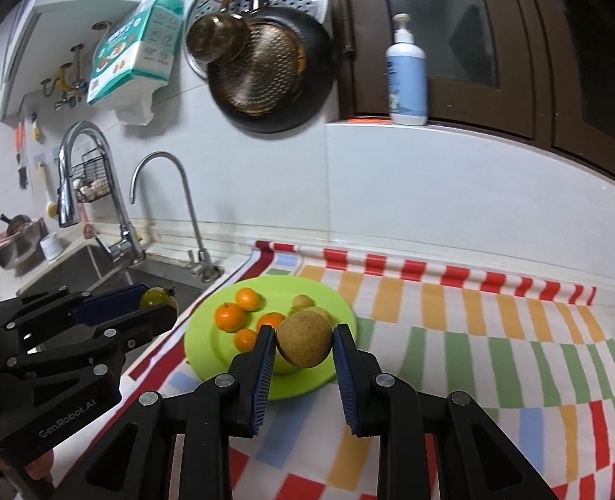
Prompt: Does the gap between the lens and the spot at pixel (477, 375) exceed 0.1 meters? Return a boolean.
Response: True

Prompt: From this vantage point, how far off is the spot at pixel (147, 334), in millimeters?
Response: 118 millimeters.

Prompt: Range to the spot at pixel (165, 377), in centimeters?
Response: 25.5 centimeters.

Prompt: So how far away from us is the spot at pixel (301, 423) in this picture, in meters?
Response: 0.211 meters.

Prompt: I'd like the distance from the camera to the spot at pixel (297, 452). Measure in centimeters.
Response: 18.2 centimeters.

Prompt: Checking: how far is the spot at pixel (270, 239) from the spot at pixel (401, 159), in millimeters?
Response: 275 millimeters.

